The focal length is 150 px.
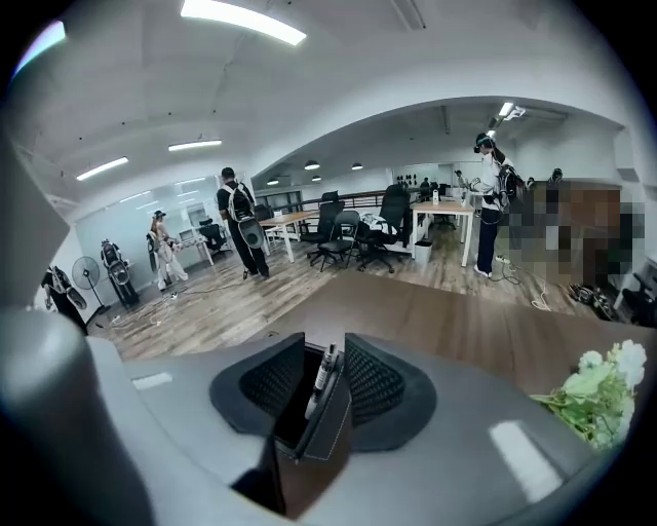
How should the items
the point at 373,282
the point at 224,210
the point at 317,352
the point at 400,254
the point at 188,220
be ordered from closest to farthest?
the point at 317,352 < the point at 373,282 < the point at 224,210 < the point at 400,254 < the point at 188,220

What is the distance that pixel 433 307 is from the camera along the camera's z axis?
1.018ft

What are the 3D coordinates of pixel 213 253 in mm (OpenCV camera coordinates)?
(-3440, -157, 4135)

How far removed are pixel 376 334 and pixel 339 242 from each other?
1.85 meters

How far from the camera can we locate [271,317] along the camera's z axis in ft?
4.80

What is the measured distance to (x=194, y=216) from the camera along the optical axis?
3689 millimetres

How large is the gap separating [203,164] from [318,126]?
11.824 ft

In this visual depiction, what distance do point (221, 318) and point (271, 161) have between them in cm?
385.9

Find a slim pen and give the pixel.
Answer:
(322, 375)

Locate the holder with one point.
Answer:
[318,437]

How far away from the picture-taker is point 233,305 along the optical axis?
1726 millimetres

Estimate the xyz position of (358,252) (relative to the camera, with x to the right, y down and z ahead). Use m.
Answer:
(0.566, -0.106, 2.619)

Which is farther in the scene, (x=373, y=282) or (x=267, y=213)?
(x=267, y=213)

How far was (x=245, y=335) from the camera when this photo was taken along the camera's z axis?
1265mm

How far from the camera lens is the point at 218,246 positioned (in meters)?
3.73

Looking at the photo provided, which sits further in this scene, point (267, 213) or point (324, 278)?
point (267, 213)

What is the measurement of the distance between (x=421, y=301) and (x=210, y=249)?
468.3cm

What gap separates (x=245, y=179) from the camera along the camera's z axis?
439.9 centimetres

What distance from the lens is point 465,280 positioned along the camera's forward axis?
1.43 metres
